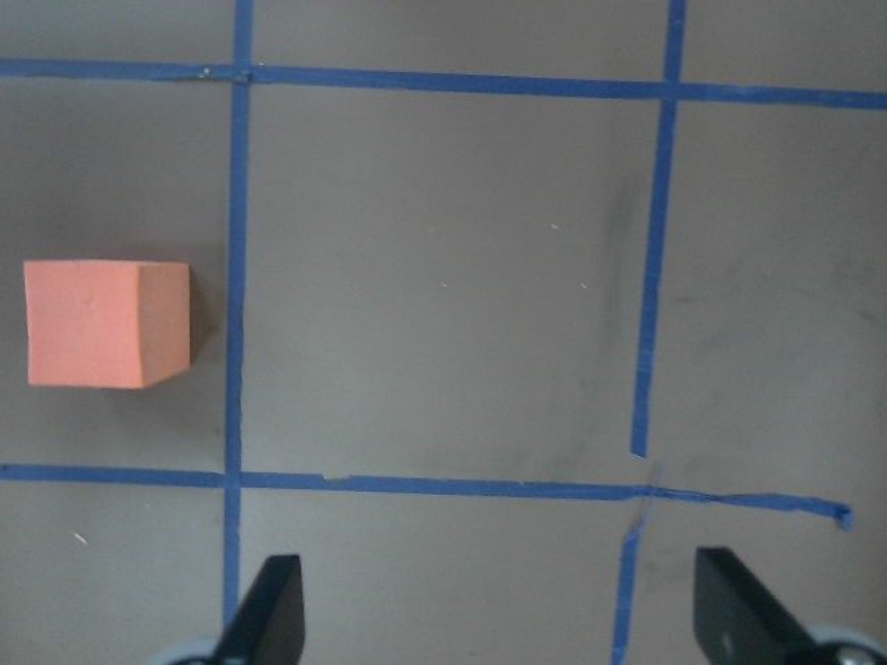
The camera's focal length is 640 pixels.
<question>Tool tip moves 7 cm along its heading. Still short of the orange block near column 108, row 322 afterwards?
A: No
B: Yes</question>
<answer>B: Yes</answer>
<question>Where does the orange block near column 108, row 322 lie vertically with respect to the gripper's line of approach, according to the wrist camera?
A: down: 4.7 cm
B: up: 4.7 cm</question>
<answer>B: up: 4.7 cm</answer>
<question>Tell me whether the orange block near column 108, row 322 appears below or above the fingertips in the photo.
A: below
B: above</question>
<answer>B: above</answer>
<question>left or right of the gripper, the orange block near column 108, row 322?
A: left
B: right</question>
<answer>A: left</answer>
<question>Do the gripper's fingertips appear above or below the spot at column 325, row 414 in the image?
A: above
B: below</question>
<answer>B: below</answer>
